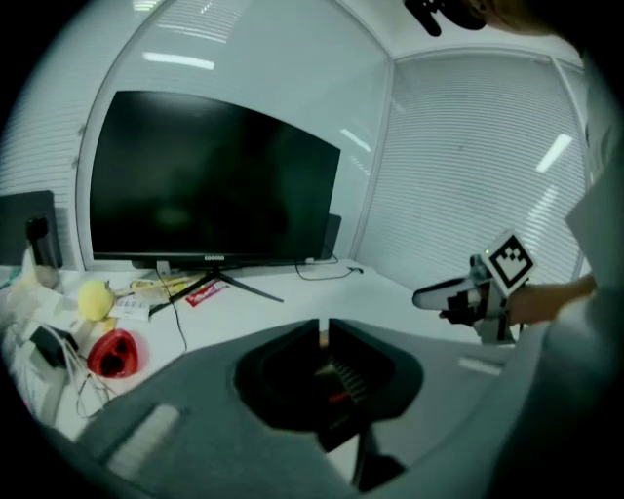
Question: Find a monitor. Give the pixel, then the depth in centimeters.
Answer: x=206, y=180, 23.1 cm

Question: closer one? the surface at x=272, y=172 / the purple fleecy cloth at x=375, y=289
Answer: not in this picture

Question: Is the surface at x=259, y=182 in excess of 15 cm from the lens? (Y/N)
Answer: Y

